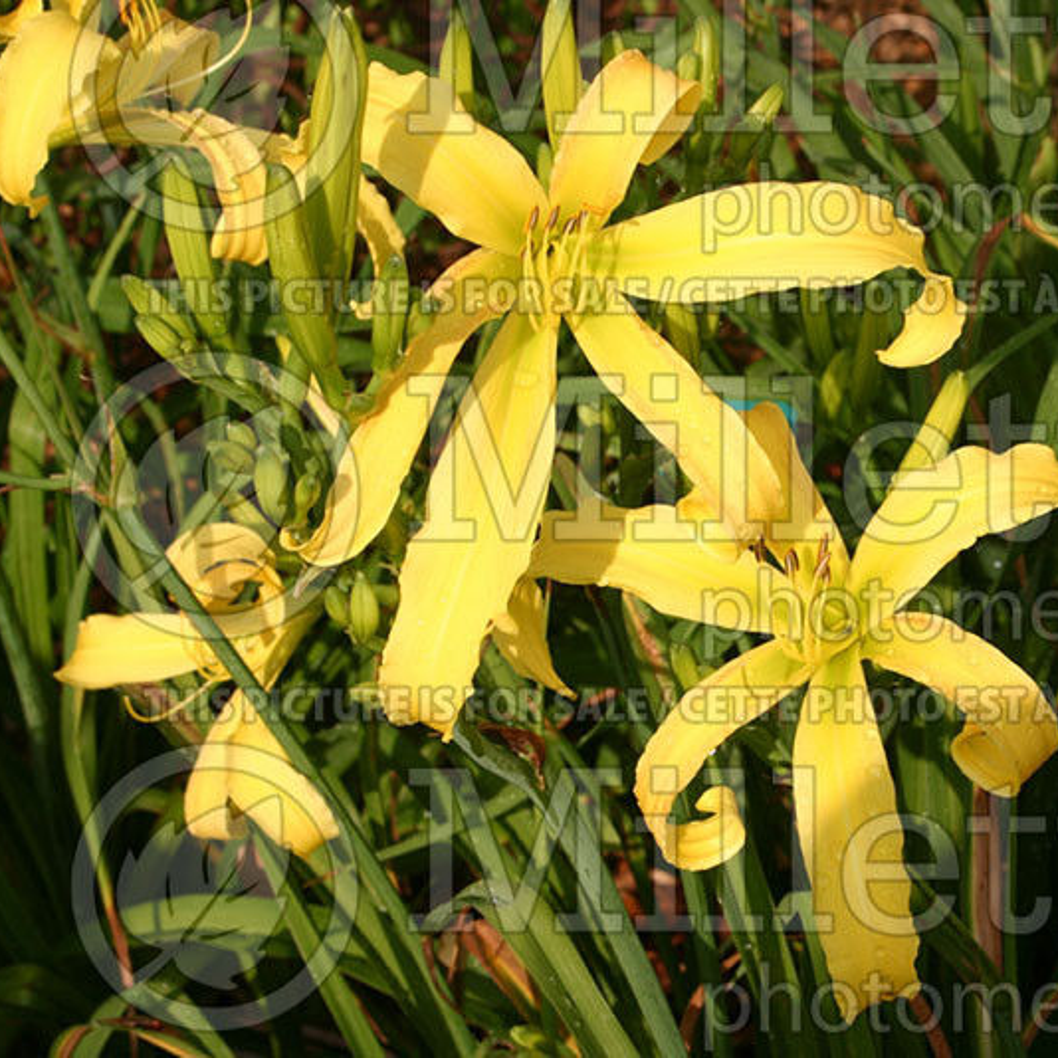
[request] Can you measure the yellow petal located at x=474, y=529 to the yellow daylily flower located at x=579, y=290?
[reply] 8 cm
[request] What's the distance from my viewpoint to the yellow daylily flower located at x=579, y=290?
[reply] 60 cm
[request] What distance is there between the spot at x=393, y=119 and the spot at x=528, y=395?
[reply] 8 cm
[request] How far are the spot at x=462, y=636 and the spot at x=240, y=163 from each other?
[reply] 14 cm
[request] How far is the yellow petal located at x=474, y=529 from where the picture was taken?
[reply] 56 cm
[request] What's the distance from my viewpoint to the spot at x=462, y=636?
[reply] 55 cm
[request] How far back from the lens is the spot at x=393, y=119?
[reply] 59 cm
